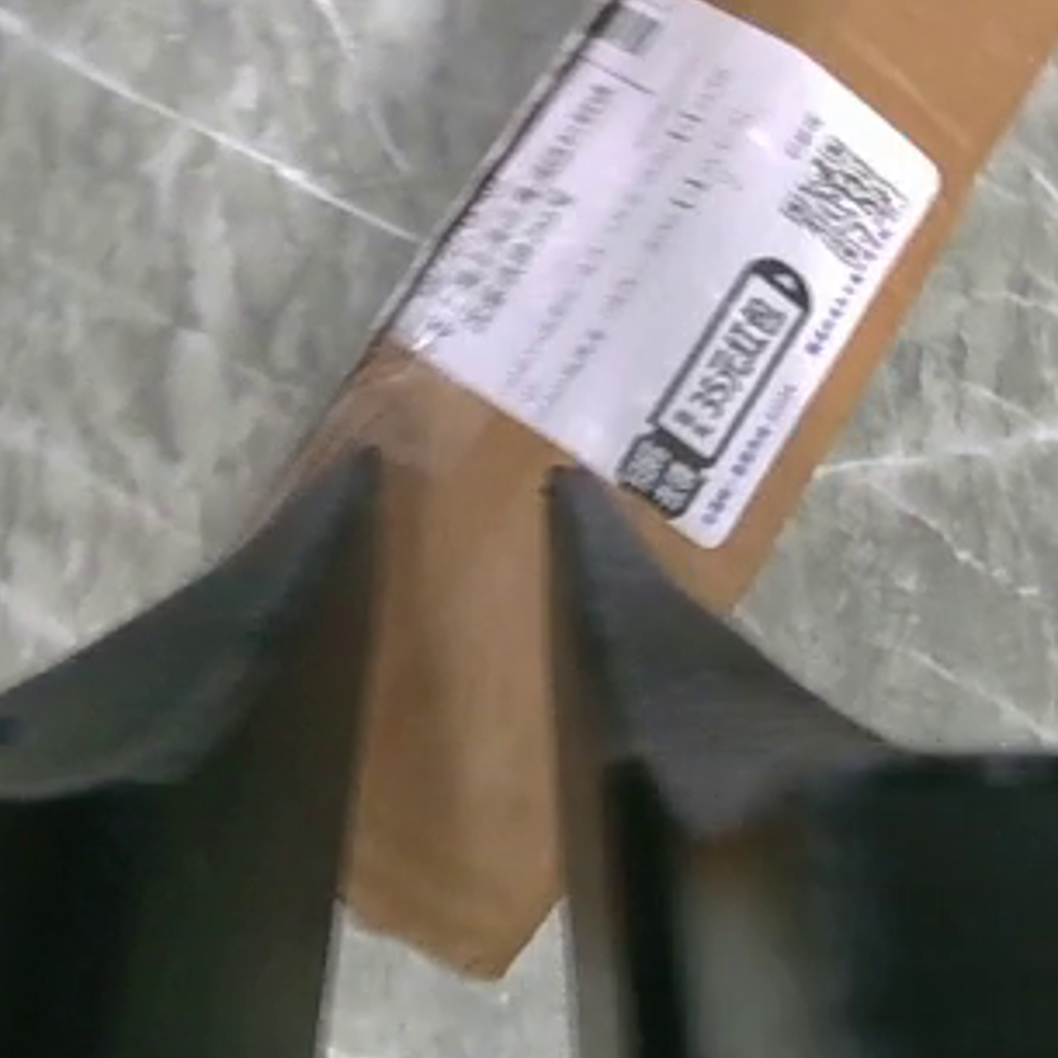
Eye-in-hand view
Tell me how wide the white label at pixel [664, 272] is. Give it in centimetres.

6.2cm

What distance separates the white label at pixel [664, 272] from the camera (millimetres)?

214mm

